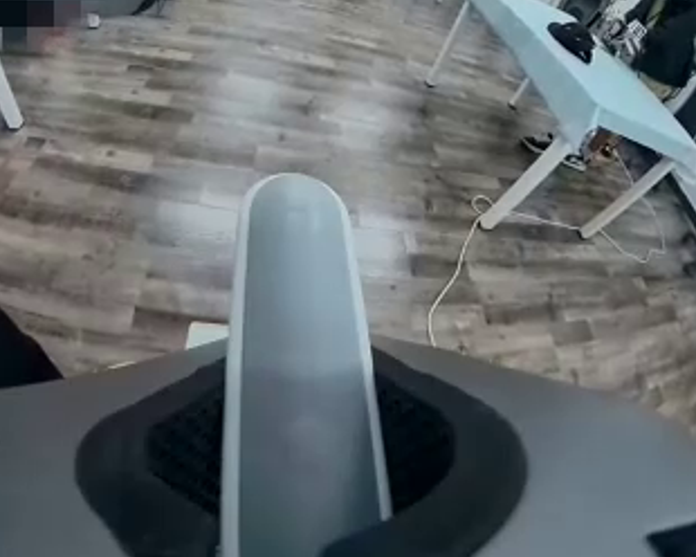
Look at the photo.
Estimate how far from the lens the point at (403, 308) is. Answer in a sentence.

The camera is separated from the point at (403, 308) by 49.5 in.

How far back is the point at (214, 104) relative to the point at (562, 28), as seen by the camera? Answer in a sentence.

The additional distance from the camera to the point at (214, 104), beyond the point at (562, 28), is 12.5 in.

Estimate depth: the point at (142, 198). Answer in a sentence.

The scene depth at the point at (142, 198) is 42.3 in.

Tell me the distance between the camera and the point at (108, 117). Answer in a sentence.

The camera sees the point at (108, 117) at a depth of 44.6 in.

Under 20 in from the camera, the point at (52, 261)? Return a boolean.

False

Between the point at (562, 28) and the point at (108, 117), what's the distance? Answer in a sentence.

Measured point to point, the point at (562, 28) and the point at (108, 117) are 78.5 in apart.

